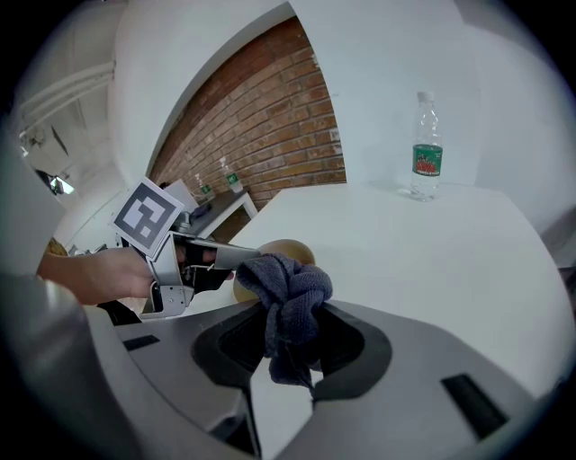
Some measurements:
* **depth of the cloth seen at 289,288:** 0.095m
* **farther target (the bowl seen at 291,250, point 245,211):** point 245,211
* **distance from camera to point 184,250:** 0.131m
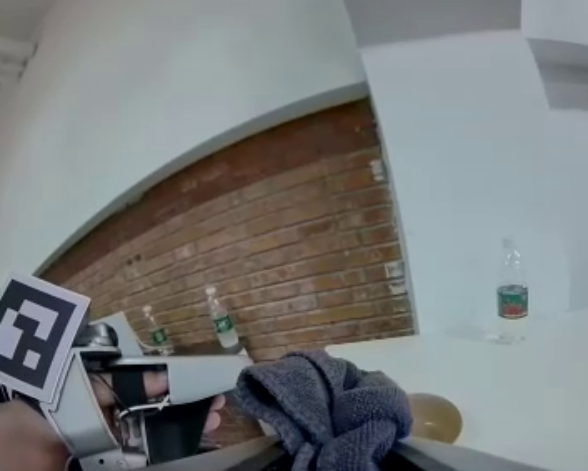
* **depth of the cloth seen at 330,441:** 0.069m
* **farther target (point 432,228, point 502,386):** point 432,228
* **distance from camera to point 219,292:** 0.943m
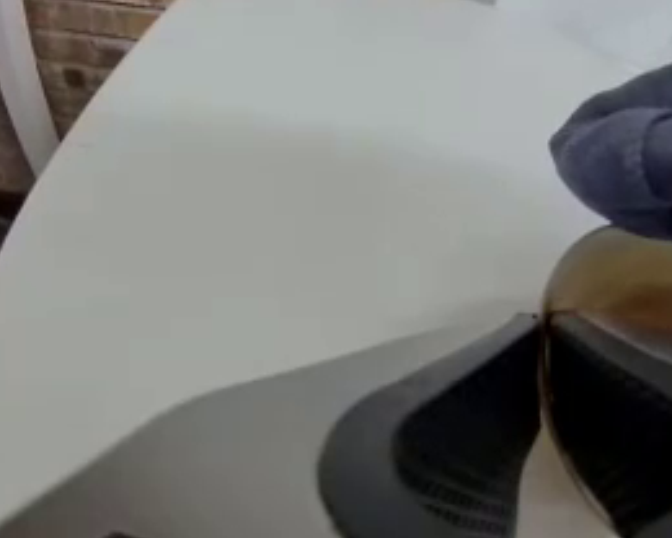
* **depth of point 417,174:** 0.180m
* **farther target (point 373,107, the white table seen at 246,172):** point 373,107
* **distance from camera to point 629,19:** 0.277m
